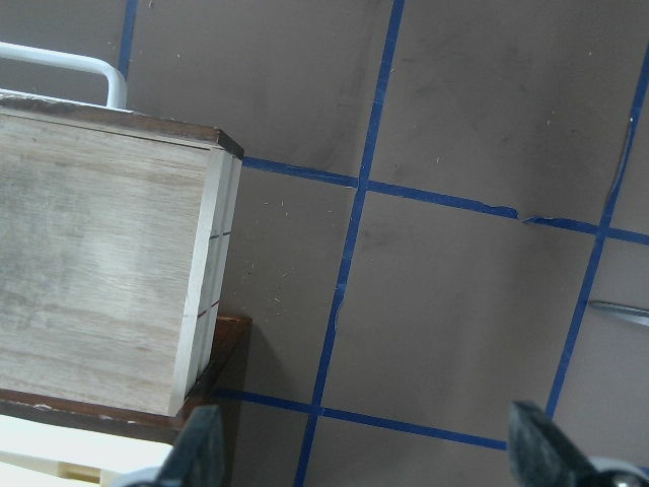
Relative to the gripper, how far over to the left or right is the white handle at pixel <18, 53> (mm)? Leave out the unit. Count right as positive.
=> -223
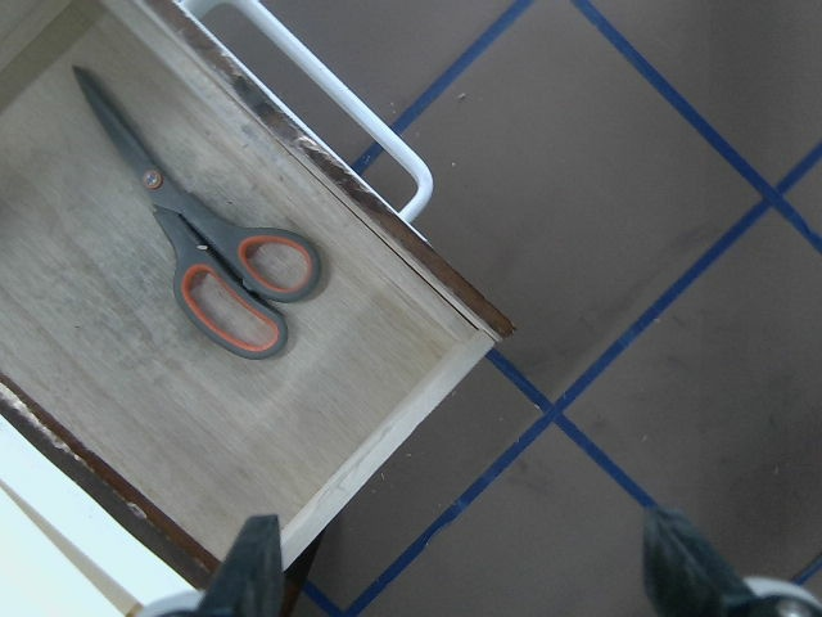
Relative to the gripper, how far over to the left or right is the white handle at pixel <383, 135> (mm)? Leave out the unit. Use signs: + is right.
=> -30
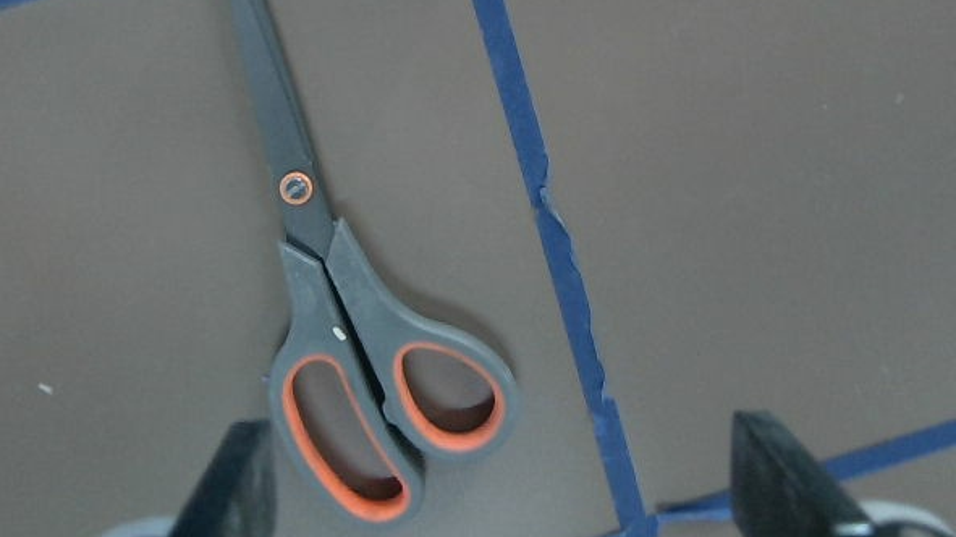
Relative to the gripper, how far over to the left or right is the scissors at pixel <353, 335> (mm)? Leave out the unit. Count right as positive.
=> -43
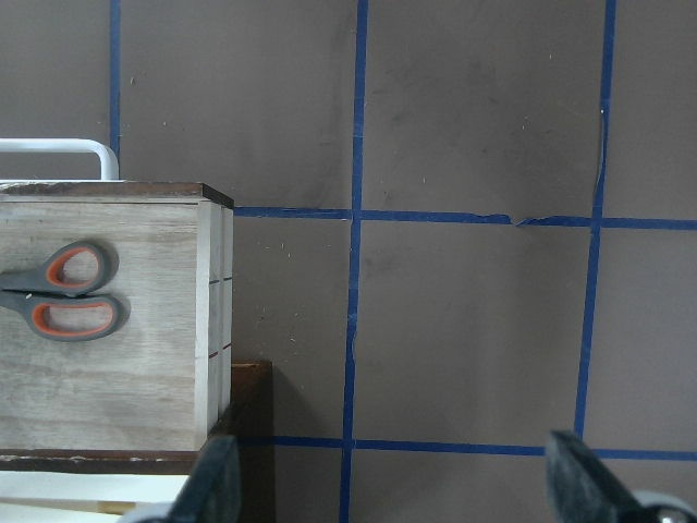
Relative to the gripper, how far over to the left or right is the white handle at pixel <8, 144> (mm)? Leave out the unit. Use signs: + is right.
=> -269
